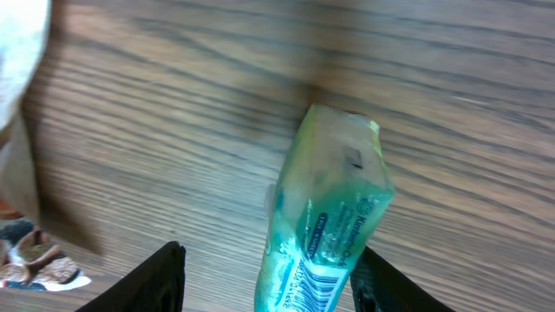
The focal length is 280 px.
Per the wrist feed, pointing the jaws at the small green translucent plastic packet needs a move up.
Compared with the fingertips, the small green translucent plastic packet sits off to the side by 0.5 in to the right.
